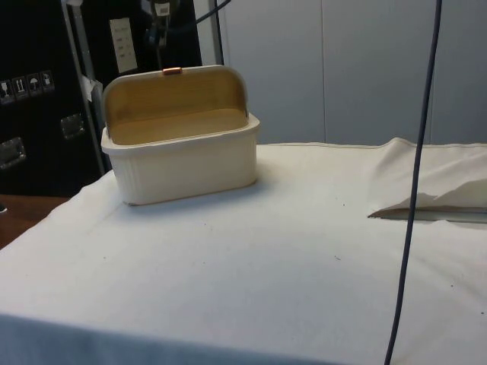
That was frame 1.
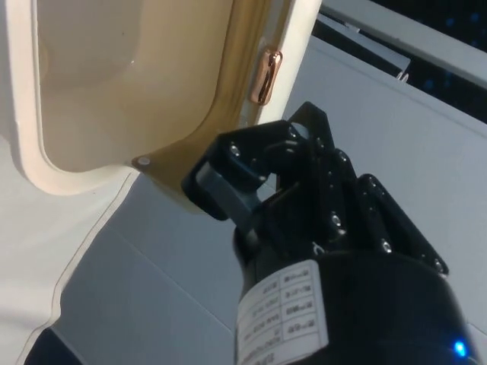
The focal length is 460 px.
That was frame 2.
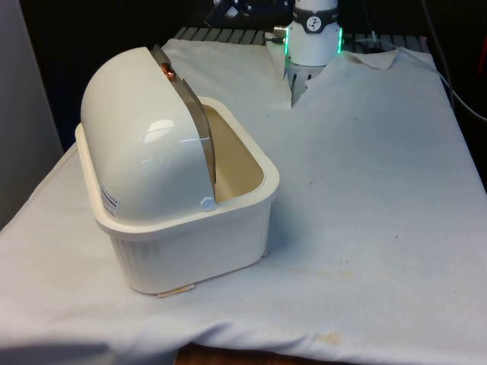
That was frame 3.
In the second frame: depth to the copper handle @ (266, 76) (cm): 33
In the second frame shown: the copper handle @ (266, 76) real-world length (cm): 4
